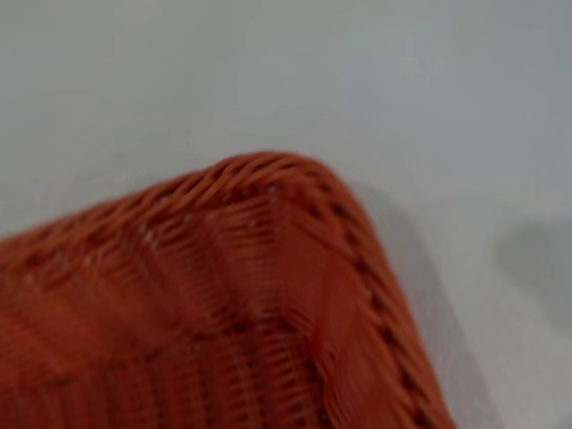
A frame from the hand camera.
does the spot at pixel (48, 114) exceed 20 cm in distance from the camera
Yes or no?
Yes.
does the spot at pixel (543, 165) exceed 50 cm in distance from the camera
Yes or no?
No.
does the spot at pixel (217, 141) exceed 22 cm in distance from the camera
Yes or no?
Yes.
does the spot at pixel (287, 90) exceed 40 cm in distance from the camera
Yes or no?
No.
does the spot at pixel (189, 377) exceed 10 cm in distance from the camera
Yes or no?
Yes.
